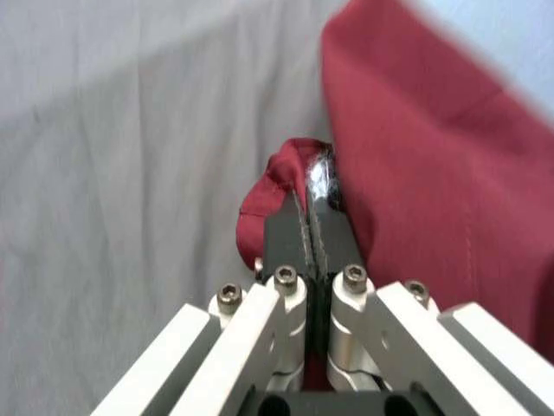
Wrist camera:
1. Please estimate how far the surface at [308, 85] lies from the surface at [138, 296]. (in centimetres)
19.4 centimetres
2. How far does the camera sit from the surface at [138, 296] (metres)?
0.163 metres
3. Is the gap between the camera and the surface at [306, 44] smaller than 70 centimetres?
yes
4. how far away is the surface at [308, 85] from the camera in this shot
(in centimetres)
26.2 centimetres
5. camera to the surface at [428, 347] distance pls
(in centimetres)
6.2 centimetres
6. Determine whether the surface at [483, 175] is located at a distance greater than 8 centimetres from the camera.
yes
